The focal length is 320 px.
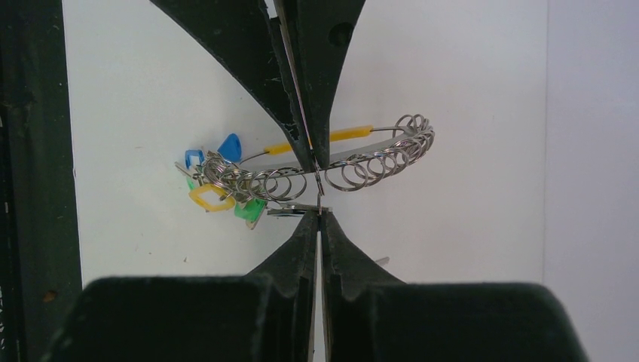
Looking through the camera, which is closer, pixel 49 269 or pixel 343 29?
pixel 343 29

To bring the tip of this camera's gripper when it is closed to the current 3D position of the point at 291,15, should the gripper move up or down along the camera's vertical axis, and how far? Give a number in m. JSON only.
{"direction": "up", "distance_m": 0.060}

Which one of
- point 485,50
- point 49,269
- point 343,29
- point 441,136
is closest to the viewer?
point 343,29

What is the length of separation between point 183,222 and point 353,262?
0.685 ft

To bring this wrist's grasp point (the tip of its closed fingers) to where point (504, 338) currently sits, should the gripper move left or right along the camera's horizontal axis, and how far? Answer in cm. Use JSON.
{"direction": "right", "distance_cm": 1.9}

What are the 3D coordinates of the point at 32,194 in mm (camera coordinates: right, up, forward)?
(-193, -9, 213)

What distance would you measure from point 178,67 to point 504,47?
0.482m

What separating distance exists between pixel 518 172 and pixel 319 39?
0.552 metres

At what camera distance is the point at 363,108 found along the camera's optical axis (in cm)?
35.4

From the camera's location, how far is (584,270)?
0.546m

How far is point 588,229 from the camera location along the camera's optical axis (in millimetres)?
537

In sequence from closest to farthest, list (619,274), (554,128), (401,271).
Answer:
(401,271)
(619,274)
(554,128)

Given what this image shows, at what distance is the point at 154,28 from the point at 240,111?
0.088 metres

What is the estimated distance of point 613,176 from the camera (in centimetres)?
50.7

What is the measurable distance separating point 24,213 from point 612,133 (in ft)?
2.370

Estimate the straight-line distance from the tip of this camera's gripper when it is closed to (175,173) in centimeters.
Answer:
15.7

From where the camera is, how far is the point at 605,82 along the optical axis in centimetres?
50.9

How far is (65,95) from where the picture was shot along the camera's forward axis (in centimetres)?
21.9

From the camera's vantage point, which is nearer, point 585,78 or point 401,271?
point 401,271

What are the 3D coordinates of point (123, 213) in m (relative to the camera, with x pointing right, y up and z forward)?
(-0.146, -0.024, 0.236)

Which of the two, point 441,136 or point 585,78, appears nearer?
point 441,136

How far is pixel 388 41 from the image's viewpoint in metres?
0.371

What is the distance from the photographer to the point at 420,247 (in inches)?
16.23

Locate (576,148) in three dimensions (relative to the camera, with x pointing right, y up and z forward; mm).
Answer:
(433, 56, 545)

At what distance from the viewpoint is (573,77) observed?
1.783 feet

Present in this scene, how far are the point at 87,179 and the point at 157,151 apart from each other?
4.9 centimetres

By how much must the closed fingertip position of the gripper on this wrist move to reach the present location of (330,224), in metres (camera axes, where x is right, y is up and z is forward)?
(0.005, 0.000, -0.024)
